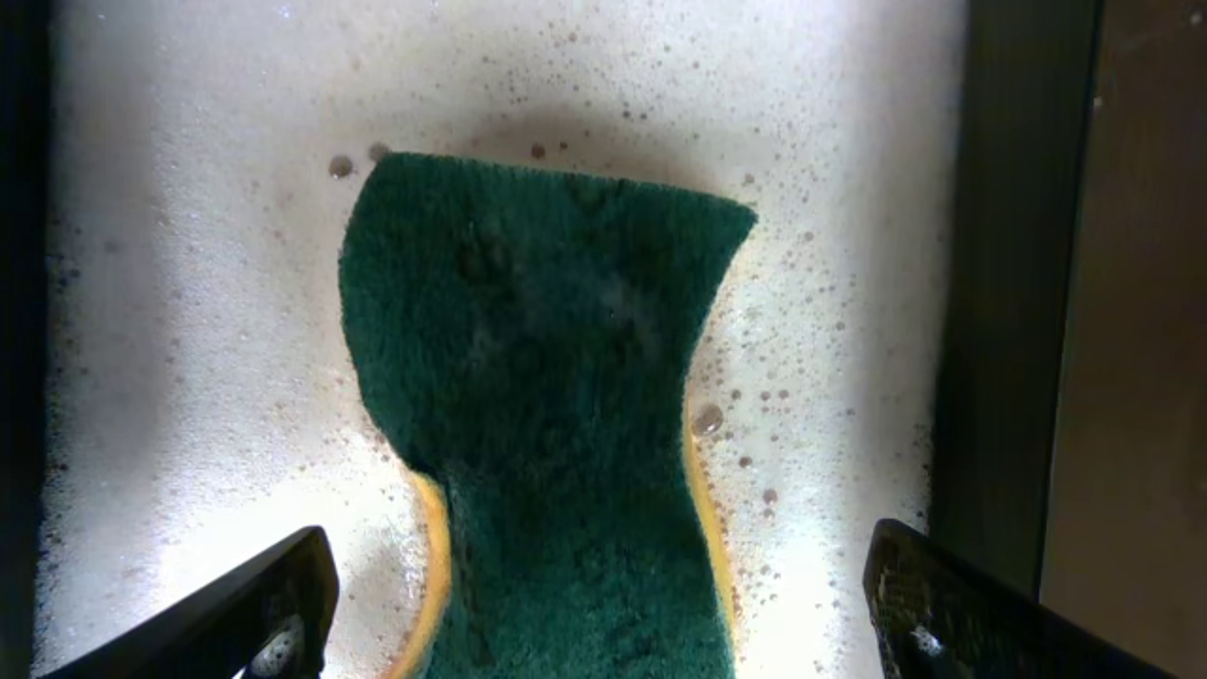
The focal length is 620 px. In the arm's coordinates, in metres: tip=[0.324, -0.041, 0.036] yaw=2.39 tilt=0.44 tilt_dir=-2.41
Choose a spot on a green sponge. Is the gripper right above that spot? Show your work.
Green sponge: pixel (549, 380)
Spot straight below the gripper: (598, 540)
Error right in the image ≈ -0.009 m
Error up in the image ≈ 0.027 m
Image right, in the arm's axes = (cos(yaw), sin(yaw)) = (cos(2.39), sin(2.39)) = (-0.731, 0.683)
Image up, in the arm's axes = (-sin(yaw), cos(yaw)) = (-0.683, -0.731)
Move = error right × image right + error up × image up = -0.009 × (-0.731, 0.683) + 0.027 × (-0.683, -0.731) = (-0.012, -0.026) m
Goal = tip + move = (0.324, -0.041) + (-0.012, -0.026) = (0.312, -0.067) m
Distance to move = √((-0.012)² + (-0.026)²) = 0.029 m
Lined up (within 0.02 m)? 0.029 ≥ 0.02, so no
